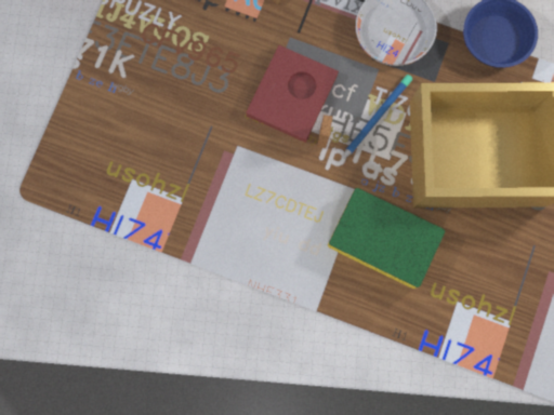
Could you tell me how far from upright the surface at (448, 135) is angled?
90°
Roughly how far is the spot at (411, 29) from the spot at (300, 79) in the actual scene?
13.3 cm
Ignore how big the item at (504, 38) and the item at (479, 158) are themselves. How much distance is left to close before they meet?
3.0 cm
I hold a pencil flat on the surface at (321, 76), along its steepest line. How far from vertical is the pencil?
89°
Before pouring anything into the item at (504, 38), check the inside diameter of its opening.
7.2 cm
